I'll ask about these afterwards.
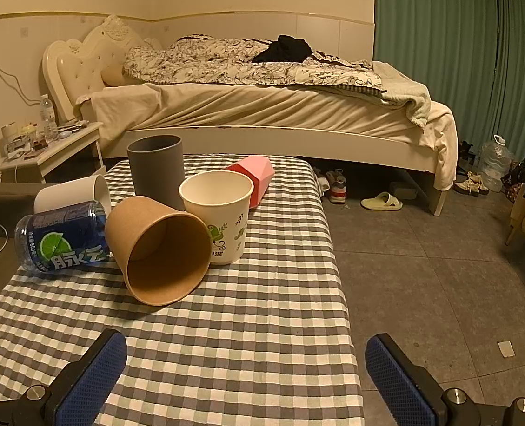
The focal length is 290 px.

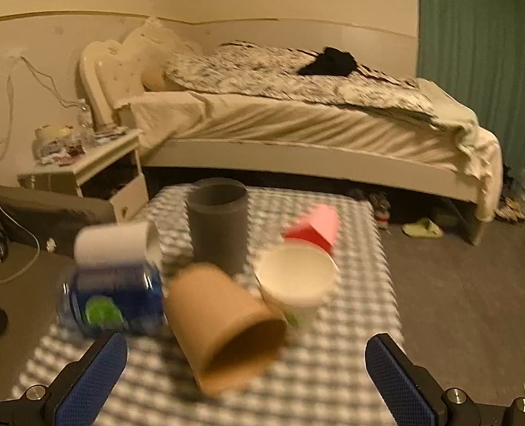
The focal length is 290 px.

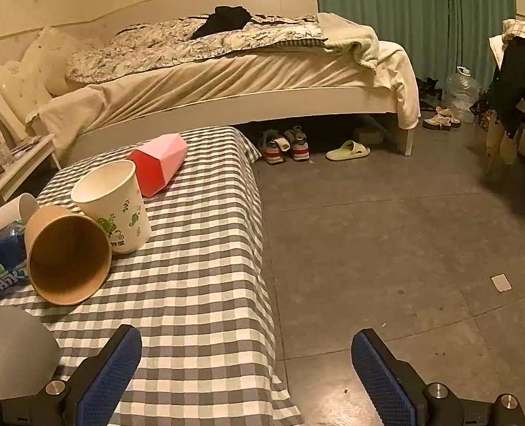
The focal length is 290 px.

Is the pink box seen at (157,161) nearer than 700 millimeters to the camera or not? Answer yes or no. Yes
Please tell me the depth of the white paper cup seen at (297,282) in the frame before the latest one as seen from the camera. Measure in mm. 241 millimeters
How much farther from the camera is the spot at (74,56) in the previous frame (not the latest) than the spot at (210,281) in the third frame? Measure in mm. 841 millimeters
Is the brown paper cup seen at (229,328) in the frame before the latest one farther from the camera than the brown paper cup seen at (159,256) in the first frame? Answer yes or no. No
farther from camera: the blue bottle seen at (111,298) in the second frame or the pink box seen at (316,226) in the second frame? The pink box
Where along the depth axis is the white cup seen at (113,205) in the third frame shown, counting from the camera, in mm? 236 millimeters
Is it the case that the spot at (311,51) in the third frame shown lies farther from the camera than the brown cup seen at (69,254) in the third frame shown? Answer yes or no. Yes
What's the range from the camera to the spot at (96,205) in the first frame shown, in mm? 277 millimeters
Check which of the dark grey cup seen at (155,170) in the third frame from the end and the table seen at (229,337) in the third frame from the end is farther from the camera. The dark grey cup
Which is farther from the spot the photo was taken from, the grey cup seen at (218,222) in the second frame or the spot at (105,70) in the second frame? The spot at (105,70) in the second frame
